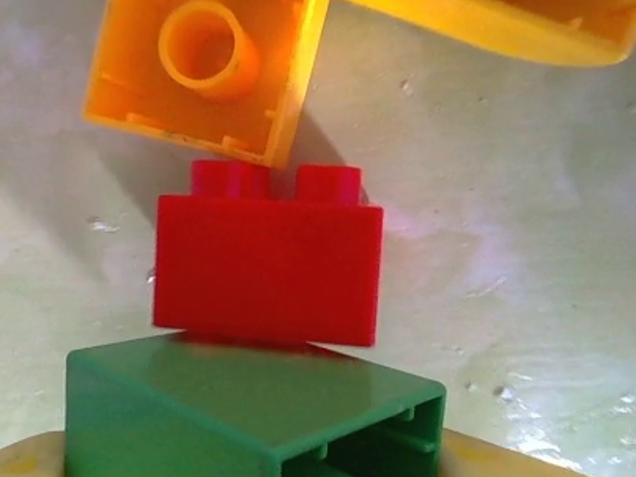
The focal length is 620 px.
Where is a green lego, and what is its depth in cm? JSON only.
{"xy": [235, 473], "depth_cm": 6.2}
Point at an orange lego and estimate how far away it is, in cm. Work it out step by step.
Location: (214, 21)
Edges: (105, 14), (311, 66)
Apparent size = sqrt((311 - 105)^2 + (66 - 14)^2) = 212 px
True size: about 3.3 cm
Distance = focal length * true size / apparent size = 620 * 3.3 / 212 = 9.7 cm
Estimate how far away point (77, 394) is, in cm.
8.2
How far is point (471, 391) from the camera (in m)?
0.11
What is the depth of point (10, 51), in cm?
12.4
